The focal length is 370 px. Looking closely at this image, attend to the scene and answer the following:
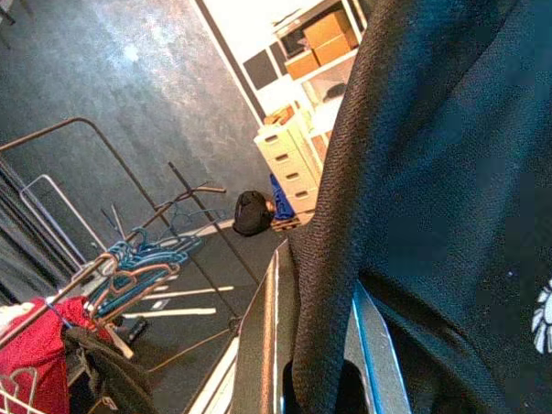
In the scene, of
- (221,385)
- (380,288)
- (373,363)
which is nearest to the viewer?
(373,363)

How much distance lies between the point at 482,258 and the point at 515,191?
0.023 meters

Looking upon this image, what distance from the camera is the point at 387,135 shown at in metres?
0.066

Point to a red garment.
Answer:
[24, 350]

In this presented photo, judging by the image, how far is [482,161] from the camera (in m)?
0.103

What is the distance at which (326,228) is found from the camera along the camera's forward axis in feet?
0.216

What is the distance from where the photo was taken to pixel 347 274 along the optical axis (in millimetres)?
65

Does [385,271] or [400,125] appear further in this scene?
[385,271]

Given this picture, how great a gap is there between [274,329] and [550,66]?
111mm

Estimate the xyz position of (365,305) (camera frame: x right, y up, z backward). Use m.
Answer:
(0.017, -0.018, -0.070)

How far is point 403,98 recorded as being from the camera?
2.61 inches

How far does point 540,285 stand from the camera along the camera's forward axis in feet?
0.445

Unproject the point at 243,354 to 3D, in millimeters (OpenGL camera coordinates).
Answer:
(-6, -27, -69)

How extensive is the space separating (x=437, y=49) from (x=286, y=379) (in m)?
0.070

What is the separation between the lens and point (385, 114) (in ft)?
0.215

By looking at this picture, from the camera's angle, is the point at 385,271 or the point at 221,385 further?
the point at 221,385

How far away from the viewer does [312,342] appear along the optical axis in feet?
0.209

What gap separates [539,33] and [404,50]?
0.077m
